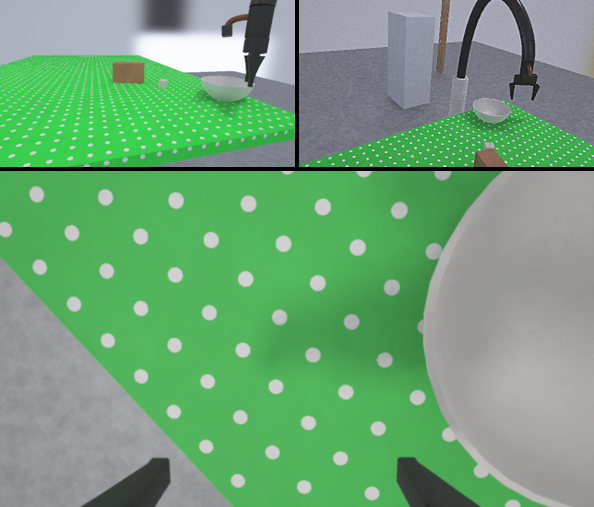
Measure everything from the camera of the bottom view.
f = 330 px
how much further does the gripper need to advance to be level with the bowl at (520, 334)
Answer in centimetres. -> around 6.9 centimetres
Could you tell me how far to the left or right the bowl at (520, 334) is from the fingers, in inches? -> right 4.9 inches
